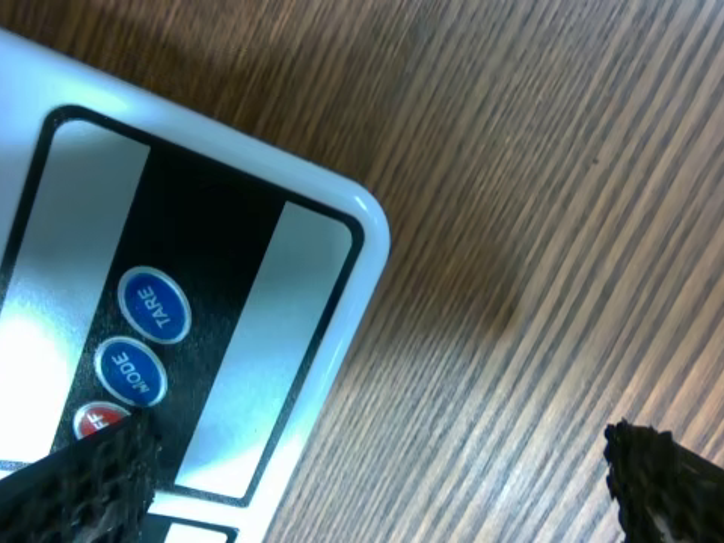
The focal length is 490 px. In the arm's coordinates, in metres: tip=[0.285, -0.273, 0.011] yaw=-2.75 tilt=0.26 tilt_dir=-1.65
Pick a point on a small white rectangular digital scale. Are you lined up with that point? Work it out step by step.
Small white rectangular digital scale: pixel (148, 258)
Where the gripper would land: (376, 388)
Offset right in the image ≈ -0.042 m
Offset up in the image ≈ 0.037 m
Image right, in the arm's axes = (cos(yaw), sin(yaw)) = (cos(-2.75), sin(-2.75)) = (-0.924, -0.382)
Image up, in the arm's axes = (-sin(yaw), cos(yaw)) = (0.382, -0.924)
Move = offset right × image right + offset up × image up = -0.042 × (-0.924, -0.382) + 0.037 × (0.382, -0.924) = (0.053, -0.018) m
Goal = tip + move = (0.285, -0.273) + (0.053, -0.018) = (0.338, -0.291) m
Length of the move = √(0.053² + (-0.018)²) = 0.056 m
Lined up (within 0.02 m)? 0.056 ≥ 0.02, so no
